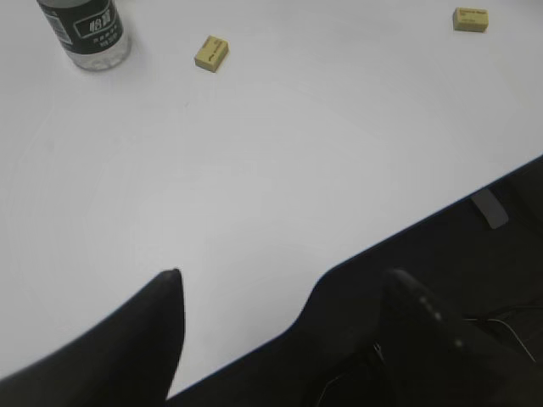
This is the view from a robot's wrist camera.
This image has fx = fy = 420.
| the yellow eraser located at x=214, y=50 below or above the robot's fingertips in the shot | above |
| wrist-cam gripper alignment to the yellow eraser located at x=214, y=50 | 6.0cm to the left, then 5.5cm up |
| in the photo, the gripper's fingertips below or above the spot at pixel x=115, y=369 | above |
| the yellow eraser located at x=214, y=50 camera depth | 40.4cm |
